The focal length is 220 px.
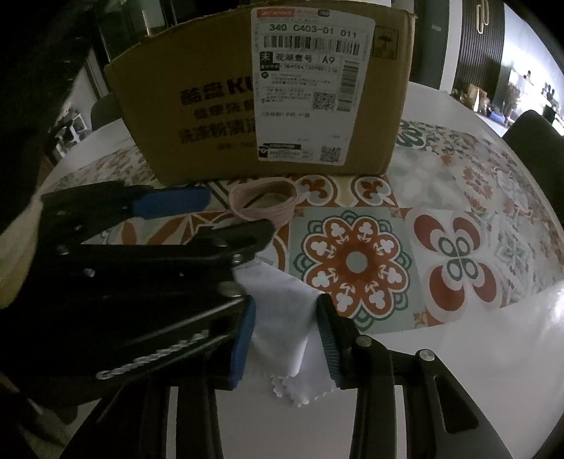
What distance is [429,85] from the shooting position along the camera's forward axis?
1.832 metres

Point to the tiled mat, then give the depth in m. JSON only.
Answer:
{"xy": [356, 261], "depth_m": 0.142}

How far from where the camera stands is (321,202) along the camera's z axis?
0.174 meters

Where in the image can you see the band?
(263, 203)

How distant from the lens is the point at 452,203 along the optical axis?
0.163 m

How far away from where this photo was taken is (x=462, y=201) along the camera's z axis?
164mm

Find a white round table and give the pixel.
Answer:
[476, 353]

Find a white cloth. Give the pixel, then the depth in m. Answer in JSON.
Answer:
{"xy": [282, 318], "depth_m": 0.117}

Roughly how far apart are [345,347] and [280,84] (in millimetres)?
155

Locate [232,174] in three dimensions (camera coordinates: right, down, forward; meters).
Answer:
(-0.049, -0.064, 0.191)

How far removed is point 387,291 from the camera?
0.128 m

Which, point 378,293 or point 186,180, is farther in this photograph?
point 186,180

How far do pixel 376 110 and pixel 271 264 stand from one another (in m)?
0.136

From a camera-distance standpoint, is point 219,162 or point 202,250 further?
point 219,162

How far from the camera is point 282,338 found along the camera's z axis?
0.114 metres

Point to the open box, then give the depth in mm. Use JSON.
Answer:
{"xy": [212, 124], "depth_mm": 144}

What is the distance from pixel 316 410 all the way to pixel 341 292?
0.075m

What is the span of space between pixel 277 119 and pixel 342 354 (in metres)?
0.153

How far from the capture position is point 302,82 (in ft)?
0.378

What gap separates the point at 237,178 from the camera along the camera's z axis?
197mm

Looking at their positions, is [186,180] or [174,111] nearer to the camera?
[174,111]

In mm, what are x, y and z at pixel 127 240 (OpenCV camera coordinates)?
(-155, -2, 173)
